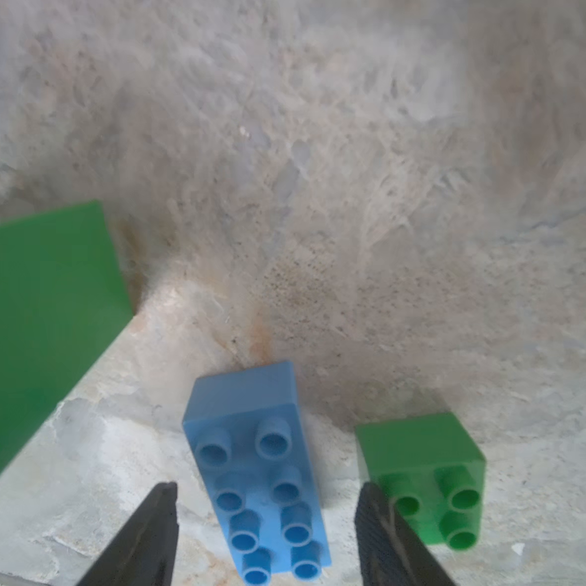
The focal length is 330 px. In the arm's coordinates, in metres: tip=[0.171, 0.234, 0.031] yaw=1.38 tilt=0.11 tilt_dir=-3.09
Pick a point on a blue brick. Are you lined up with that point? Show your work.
Blue brick: pixel (243, 415)
Where the gripper would land: (267, 495)
Gap right in the picture ≈ -0.007 m
Gap up in the picture ≈ 0.025 m
Picture right, in the arm's axes = (cos(yaw), sin(yaw)) = (cos(1.38), sin(1.38)) = (0.190, 0.982)
Picture up, in the arm's axes = (-sin(yaw), cos(yaw)) = (-0.982, 0.190)
Move = gap right × picture right + gap up × picture up = -0.007 × (0.190, 0.982) + 0.025 × (-0.982, 0.190) = (-0.026, -0.002) m
Goal = tip + move = (0.171, 0.234) + (-0.026, -0.002) = (0.145, 0.232) m
Length of the move = √((-0.026)² + (-0.002)²) = 0.026 m
Lined up (within 0.02 m)? 0.026 ≥ 0.02, so no
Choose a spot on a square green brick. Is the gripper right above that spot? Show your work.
Square green brick: pixel (424, 460)
Where the gripper would land: (267, 495)
Gap right in the picture ≈ 0.044 m
Gap up in the picture ≈ 0.010 m
Picture right, in the arm's axes = (cos(yaw), sin(yaw)) = (cos(1.38), sin(1.38)) = (0.190, 0.982)
Picture up, in the arm's axes = (-sin(yaw), cos(yaw)) = (-0.982, 0.190)
Move = gap right × picture right + gap up × picture up = 0.044 × (0.190, 0.982) + 0.010 × (-0.982, 0.190) = (-0.001, 0.045) m
Goal = tip + move = (0.171, 0.234) + (-0.001, 0.045) = (0.170, 0.279) m
Length of the move = √((-0.001)² + 0.045²) = 0.045 m
Lined up (within 0.02 m)? 0.045 ≥ 0.02, so no
